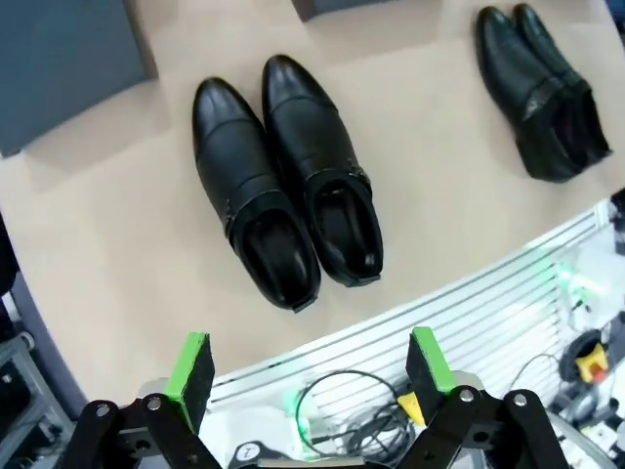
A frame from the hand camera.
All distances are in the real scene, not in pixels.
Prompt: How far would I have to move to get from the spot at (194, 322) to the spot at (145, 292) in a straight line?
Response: 7.3cm.

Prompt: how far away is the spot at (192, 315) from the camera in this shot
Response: 41.8cm.

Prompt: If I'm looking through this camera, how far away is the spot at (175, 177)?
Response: 39.2cm.

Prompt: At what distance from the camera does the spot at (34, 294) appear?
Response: 37.8cm.

